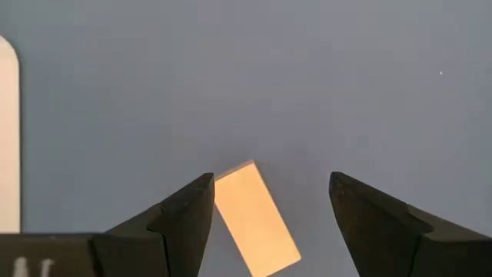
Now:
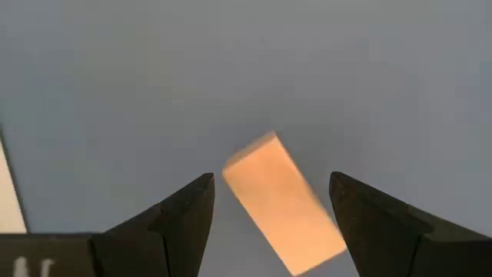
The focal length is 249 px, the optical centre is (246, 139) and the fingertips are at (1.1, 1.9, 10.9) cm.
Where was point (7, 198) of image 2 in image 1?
[10, 196]
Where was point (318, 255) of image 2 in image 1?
[278, 264]
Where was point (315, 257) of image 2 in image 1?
[276, 265]
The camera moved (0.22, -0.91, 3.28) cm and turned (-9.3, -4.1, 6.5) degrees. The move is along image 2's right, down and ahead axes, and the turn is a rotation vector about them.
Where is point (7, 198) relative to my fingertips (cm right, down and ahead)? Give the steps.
Same point in image 1: (10, 196)
Lens distortion: small
With the camera's turn undone = (10, 196) rotated by (9.3, 4.1, -6.5) degrees = (53, 175)
Disparity in x = 53 − 7 = 46 px
Pixels from centre = 53 − 246 = -193 px
Depth = (focal length × move right − pixels from centre × move ahead) ÷ disparity = (249 × 0.22 − (-193) × 3.28) ÷ 46 = (54.78 − (-633.04)) ÷ 46 = 687.82 ÷ 46 = 15.0 cm
Right of the camera ≈ -14.6 cm
Down from the camera ≈ 3.6 cm
From the fingertips = (right, down, depth) − fingertips = (-14.6, 3.6, 15.0) − (1.1, 1.9, 10.9) = (-15.7, 1.7, 4.1) cm
Between the fingers? no
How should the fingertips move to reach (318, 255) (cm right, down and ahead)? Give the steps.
Same point in image 1: (278, 264)
Lens distortion: small
With the camera's turn undone = (278, 264) rotated by (9.3, 4.1, -6.5) degrees = (305, 213)
Disparity in y = 213 − 255 = -42 px
Pixels from centre = 213 − 139 = 74 px
Depth = (focal length × move down − pixels from centre × move ahead) ÷ disparity = (249 × (-0.91) − 74 × 3.28) ÷ (-42) = (-226.59 − 242.72) ÷ (-42) = -469.31 ÷ (-42) = 11.2 cm
Right of the camera = (x − centre x) × depth ÷ focal length = (318 − 246) × 11.2 ÷ 249 = 3.2 cm
Down from the camera = (y − centre y) × depth ÷ focal length = (255 − 139) × 11.2 ÷ 249 = 5.2 cm
From the fingertips = (right, down, depth) − fingertips = (3.2, 5.2, 11.2) − (1.1, 1.9, 10.9) = (2.1, 3.3, 0.3) cm
Between the fingers? no
